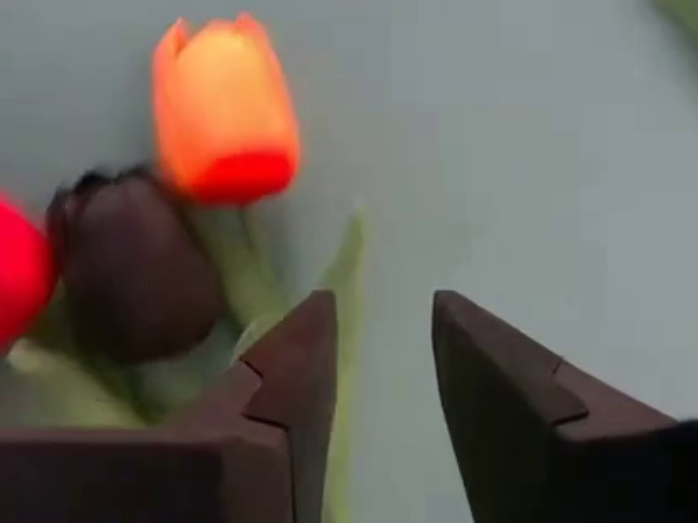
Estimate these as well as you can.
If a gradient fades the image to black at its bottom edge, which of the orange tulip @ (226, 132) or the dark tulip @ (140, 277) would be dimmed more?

the dark tulip

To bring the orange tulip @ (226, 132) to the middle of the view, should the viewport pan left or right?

left

